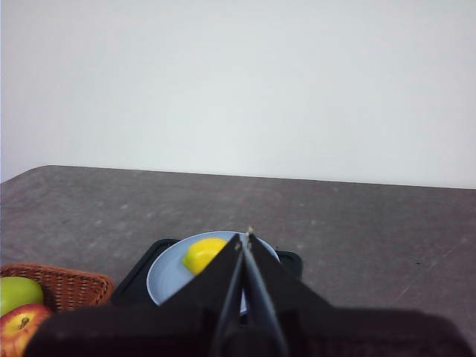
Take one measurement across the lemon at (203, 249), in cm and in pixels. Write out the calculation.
True span: about 6.0 cm
Endpoints: (187, 268), (214, 237)
Span in the image = sqrt((214 - 187)^2 + (268 - 237)^2) = 41 px
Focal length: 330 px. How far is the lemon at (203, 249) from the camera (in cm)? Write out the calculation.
Distance = focal length * true span / span in the image = 330 * 6.0 / 41 = 48.3 cm
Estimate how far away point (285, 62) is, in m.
0.730
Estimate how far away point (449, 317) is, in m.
0.434
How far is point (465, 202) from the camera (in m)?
0.683
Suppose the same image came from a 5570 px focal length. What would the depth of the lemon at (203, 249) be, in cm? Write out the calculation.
Distance = focal length * true span / span in the image = 5570 * 6.0 / 41 = 815.1 cm
